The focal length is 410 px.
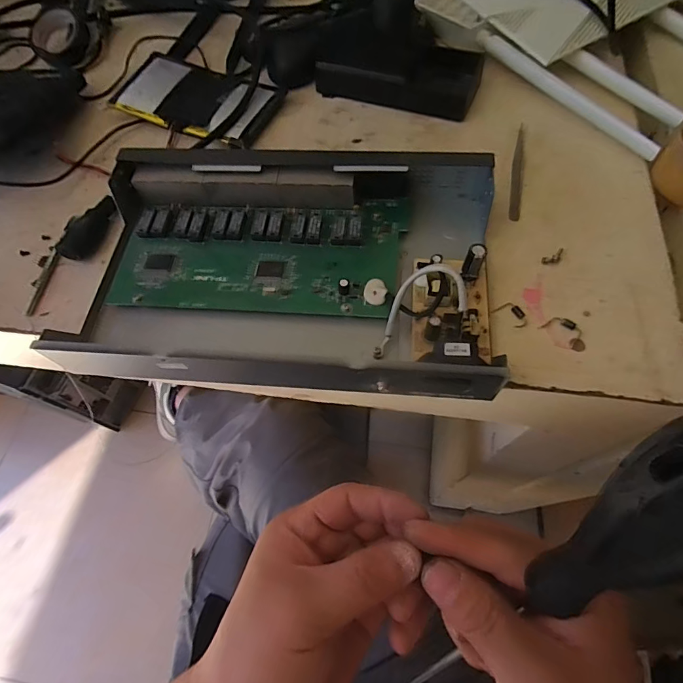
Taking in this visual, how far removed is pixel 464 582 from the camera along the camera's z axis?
0.575 ft

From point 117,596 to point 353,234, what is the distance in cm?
102.8

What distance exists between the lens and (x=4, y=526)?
0.941 m

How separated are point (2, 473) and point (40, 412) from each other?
0.158m

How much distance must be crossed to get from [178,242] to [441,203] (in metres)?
0.211

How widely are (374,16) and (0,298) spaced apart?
14.75 inches

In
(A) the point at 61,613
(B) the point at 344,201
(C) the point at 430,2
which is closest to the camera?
(B) the point at 344,201

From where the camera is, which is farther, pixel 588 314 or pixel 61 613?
pixel 61 613

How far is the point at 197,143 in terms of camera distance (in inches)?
14.67

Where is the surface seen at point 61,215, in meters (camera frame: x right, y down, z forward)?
(-0.237, -0.107, 0.356)

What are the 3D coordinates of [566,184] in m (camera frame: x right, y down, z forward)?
(0.185, -0.129, 0.335)

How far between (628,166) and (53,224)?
0.481m

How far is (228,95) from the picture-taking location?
1.271ft

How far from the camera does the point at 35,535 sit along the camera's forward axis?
0.933 m

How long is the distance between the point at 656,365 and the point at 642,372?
11 millimetres

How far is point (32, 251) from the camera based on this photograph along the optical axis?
0.340 m

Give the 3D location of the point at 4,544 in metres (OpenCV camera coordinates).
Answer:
(-0.737, 0.444, 0.922)

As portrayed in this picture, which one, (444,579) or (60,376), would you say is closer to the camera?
(444,579)

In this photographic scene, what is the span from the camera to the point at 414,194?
13.14 inches

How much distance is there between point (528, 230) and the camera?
1.047ft

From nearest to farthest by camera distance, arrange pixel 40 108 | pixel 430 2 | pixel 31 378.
pixel 40 108
pixel 430 2
pixel 31 378

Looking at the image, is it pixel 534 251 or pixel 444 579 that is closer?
pixel 444 579

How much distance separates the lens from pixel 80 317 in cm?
30.8
